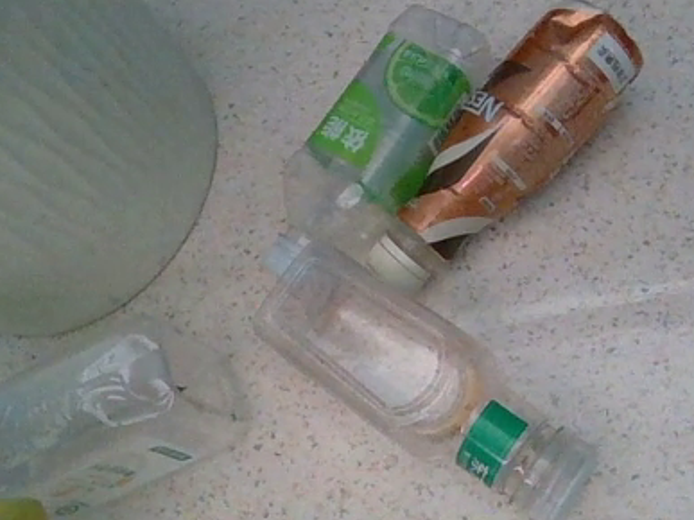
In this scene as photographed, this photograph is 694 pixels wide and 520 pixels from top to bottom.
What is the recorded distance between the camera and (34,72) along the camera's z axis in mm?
300

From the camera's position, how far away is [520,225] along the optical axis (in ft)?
1.20

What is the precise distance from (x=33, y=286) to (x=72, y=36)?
0.13m

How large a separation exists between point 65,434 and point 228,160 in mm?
197

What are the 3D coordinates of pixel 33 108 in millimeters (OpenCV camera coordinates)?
(-132, -64, 304)

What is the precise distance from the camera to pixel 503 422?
0.29 meters

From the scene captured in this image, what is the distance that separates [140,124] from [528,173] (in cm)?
19.9

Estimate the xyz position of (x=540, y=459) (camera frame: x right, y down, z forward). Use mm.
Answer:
(78, 81, 277)

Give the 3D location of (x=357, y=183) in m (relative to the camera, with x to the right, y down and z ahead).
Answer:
(0.006, -0.037, 0.348)

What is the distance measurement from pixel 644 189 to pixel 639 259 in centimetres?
3.8

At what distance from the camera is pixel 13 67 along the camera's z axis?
28.9 cm

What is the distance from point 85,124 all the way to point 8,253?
71 millimetres

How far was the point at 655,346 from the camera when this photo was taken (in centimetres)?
32.2

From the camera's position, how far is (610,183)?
35.7 cm

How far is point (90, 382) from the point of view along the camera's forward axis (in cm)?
31.6

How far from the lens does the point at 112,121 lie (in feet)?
1.15

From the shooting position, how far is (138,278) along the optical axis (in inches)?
16.49

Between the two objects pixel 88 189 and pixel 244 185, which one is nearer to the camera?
pixel 88 189

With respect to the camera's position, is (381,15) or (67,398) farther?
(381,15)

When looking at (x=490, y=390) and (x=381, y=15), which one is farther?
(x=381, y=15)

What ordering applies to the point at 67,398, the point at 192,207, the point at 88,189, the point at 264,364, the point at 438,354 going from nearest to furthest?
the point at 438,354, the point at 67,398, the point at 88,189, the point at 264,364, the point at 192,207

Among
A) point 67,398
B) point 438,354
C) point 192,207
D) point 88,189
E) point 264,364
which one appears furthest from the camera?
point 192,207
